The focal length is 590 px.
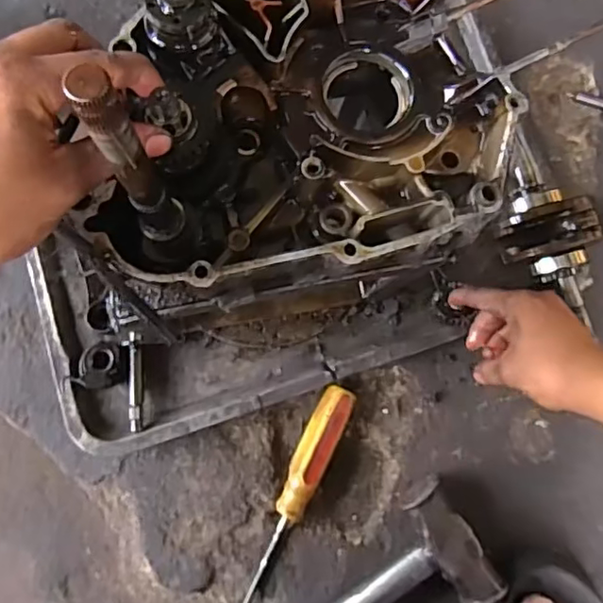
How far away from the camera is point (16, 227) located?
23.5 centimetres

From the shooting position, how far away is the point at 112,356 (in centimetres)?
51.6

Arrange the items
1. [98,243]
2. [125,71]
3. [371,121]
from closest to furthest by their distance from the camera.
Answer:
[125,71] < [98,243] < [371,121]

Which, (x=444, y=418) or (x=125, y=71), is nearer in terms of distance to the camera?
(x=125, y=71)

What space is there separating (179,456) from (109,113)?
0.424 m

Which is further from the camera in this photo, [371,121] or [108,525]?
[108,525]

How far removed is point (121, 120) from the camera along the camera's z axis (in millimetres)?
172

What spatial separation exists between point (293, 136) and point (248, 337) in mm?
254

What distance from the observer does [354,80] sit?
15.20 inches

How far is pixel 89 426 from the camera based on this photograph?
1.717ft

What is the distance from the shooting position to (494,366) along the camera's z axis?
485 millimetres

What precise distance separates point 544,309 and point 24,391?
0.447m

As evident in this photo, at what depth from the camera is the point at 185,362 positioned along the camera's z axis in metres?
0.549

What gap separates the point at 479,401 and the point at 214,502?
0.831ft

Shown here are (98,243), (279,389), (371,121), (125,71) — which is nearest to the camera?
(125,71)

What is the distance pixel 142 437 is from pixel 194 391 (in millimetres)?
58

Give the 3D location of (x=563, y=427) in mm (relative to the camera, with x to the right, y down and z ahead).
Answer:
(236, 110, 563)

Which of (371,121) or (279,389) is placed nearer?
(371,121)

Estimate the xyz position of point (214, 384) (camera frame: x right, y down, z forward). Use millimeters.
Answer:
(-79, 72, 546)

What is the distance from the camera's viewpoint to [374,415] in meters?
0.561

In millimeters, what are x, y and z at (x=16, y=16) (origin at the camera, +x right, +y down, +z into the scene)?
(-307, -305, 580)

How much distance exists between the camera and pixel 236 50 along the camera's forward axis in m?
0.309

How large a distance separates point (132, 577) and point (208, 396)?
16.2cm
